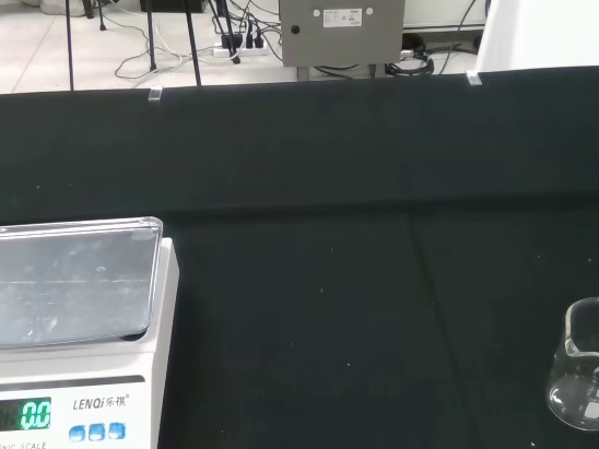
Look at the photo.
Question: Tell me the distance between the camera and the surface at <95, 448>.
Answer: roughly 533 mm

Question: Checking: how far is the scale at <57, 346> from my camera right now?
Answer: roughly 578 mm

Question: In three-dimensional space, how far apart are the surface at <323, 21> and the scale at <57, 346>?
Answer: roughly 1964 mm

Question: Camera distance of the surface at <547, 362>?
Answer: roughly 629 mm

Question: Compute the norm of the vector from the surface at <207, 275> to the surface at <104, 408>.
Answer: roughly 206 mm

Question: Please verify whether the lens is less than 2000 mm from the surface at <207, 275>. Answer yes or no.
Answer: yes

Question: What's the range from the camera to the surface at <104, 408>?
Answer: roughly 547 mm

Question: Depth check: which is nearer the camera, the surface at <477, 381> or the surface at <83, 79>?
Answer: the surface at <477, 381>

